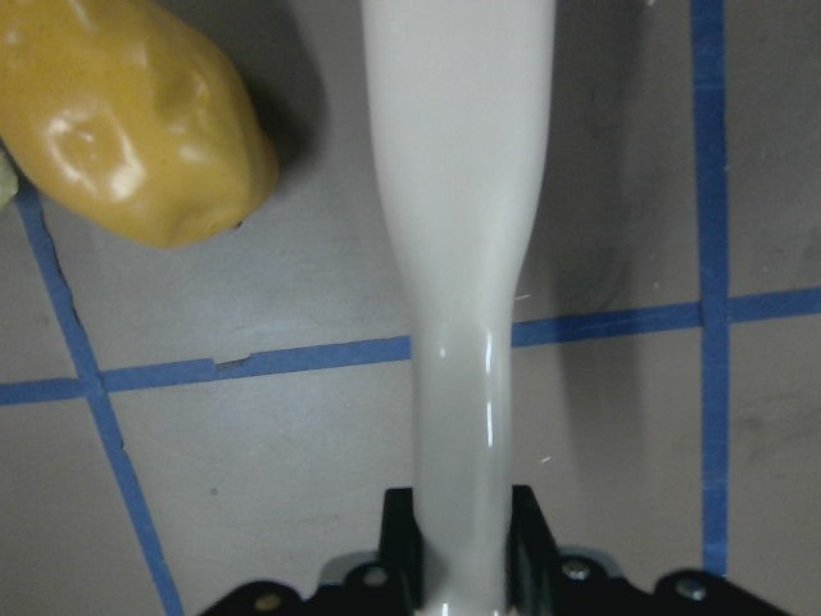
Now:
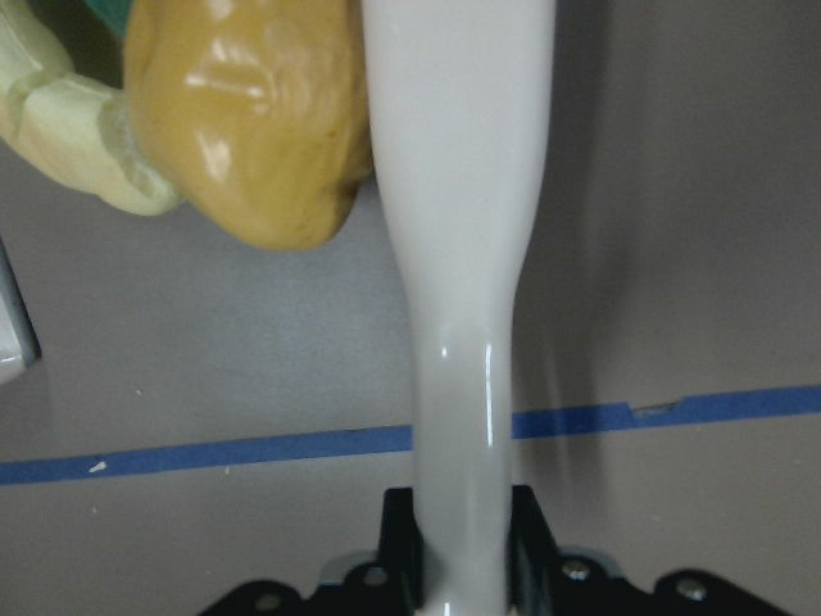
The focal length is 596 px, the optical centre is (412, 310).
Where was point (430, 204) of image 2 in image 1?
moved
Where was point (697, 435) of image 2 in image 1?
[271, 384]
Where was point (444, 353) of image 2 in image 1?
moved
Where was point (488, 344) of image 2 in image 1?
moved
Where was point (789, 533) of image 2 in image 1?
[358, 463]
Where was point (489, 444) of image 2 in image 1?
moved
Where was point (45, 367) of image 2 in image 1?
out of view
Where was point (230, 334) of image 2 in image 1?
out of view
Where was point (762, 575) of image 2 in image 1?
[346, 498]
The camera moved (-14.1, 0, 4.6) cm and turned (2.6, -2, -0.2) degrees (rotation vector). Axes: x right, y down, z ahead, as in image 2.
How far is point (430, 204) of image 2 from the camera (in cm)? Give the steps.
Match in image 1: it moved, so can't triangulate
Estimated depth ≈ 12.2 cm
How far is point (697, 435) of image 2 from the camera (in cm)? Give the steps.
Match in image 1: (271, 384)
Lens distortion: small
Corrected for the turn = (271, 384) rotated by (-2.6, 2, 0.2) degrees = (292, 411)
Parallax in x = 292 − 697 = -405 px
Pixels from centre = 292 − 412 = -120 px
Depth = (focal length × move right − pixels from centre × move ahead) ÷ parallax = (596 × (-14.1) − (-120) × 4.6) ÷ (-405) = (-8403.6 − (-552)) ÷ (-405) = -7851.6 ÷ (-405) = 19.4 cm
